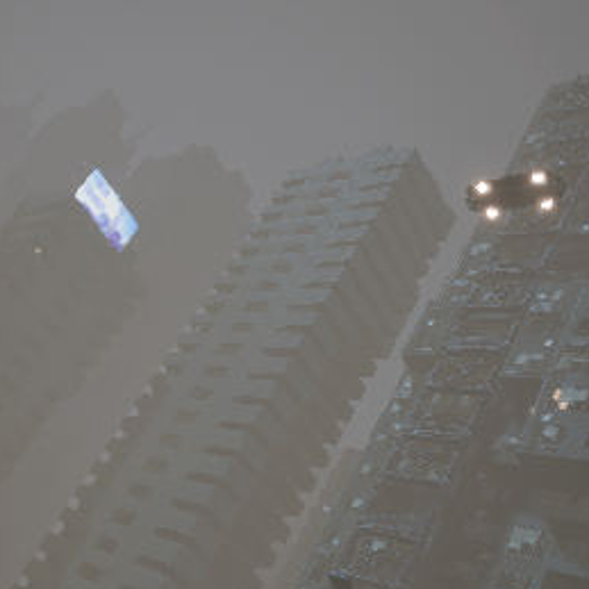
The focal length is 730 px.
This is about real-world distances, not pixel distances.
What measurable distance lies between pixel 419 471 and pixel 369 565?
783cm

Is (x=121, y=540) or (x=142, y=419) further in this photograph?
(x=142, y=419)

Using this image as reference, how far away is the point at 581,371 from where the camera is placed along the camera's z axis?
2052 inches

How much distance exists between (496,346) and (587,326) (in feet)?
18.5

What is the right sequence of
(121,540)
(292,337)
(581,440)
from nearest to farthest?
1. (581,440)
2. (121,540)
3. (292,337)

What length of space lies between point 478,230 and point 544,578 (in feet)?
115

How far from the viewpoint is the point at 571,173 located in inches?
2800

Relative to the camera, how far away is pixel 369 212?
82.8m

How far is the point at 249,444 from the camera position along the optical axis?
6527cm

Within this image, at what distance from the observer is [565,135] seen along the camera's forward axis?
73497 mm

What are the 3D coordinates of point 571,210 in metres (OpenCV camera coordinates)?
(20.53, -5.67, 65.76)

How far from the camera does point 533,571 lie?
45764mm

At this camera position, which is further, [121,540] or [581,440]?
[121,540]

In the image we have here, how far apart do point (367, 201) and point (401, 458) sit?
37.0m

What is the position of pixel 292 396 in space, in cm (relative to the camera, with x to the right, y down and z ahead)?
(-66, 1030, 7187)

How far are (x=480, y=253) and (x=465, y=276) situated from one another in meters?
2.76

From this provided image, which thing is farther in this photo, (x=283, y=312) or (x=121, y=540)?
(x=283, y=312)

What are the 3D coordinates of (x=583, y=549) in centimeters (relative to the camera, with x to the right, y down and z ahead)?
(1638, 1538, 4595)

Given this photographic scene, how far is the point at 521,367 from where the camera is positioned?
178 ft

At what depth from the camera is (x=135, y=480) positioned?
6668 centimetres

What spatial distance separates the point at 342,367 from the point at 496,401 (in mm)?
24055

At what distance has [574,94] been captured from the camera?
77.6m

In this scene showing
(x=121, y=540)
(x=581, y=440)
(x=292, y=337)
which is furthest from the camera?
(x=292, y=337)
